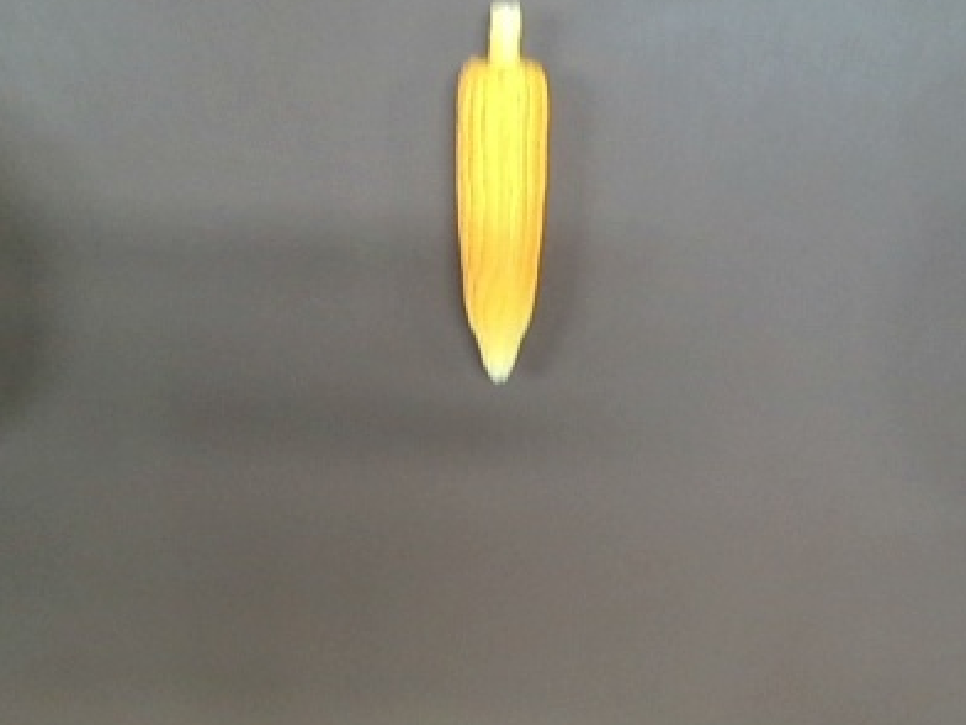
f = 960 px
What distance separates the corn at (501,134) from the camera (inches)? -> 20.8
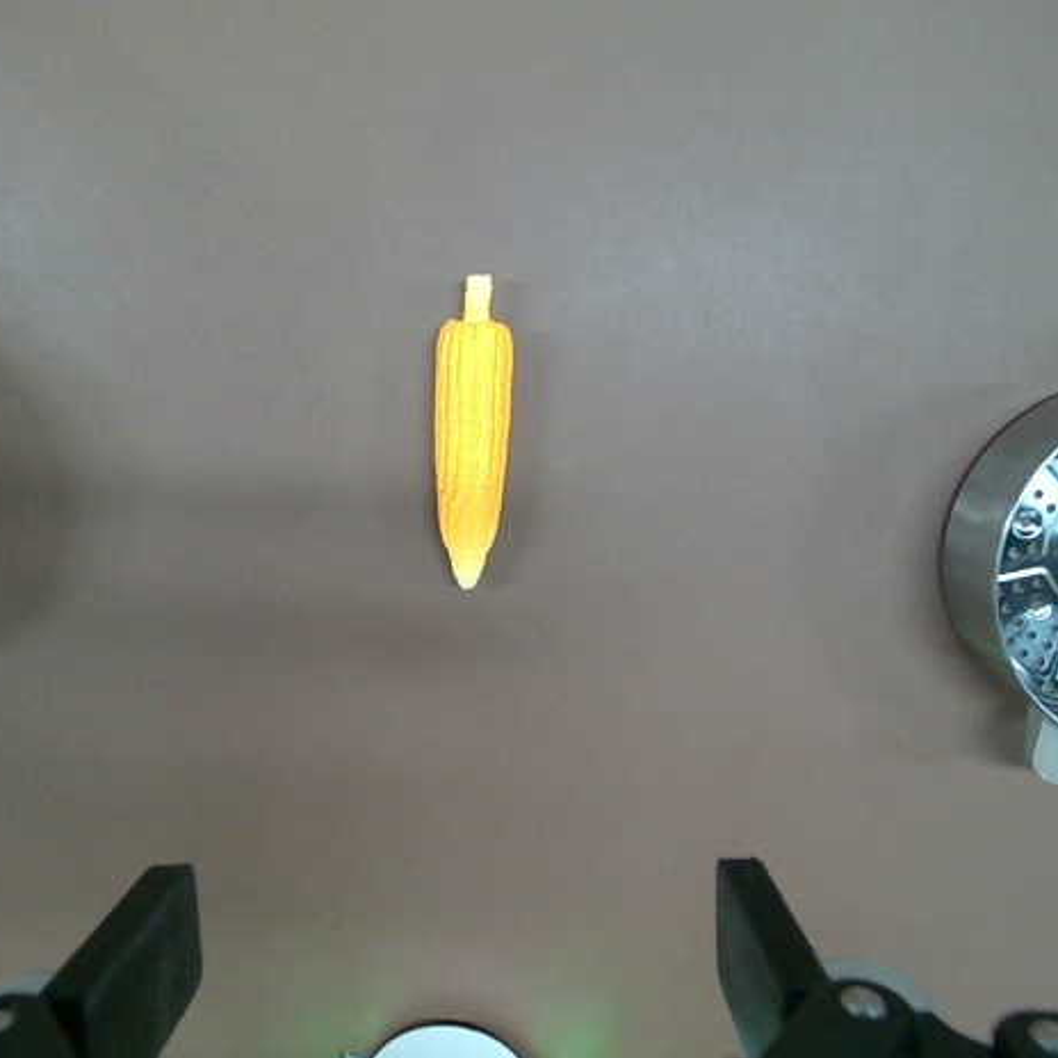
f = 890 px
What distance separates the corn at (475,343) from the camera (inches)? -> 22.7
